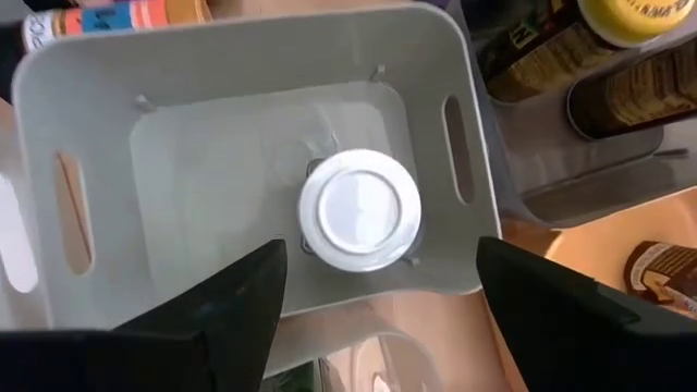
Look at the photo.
camera proximity the white-capped jar at [359, 212] vs point [96, 249]	The white-capped jar at [359, 212]
point [439, 194] z distance from camera	21.8 cm
point [403, 63] camera distance	20.8 cm
point [259, 64] minus point [289, 348] depth	2.6 cm
measured depth of point [270, 357]	16.3 cm
sensor-to-point [610, 160] distance	26.9 cm
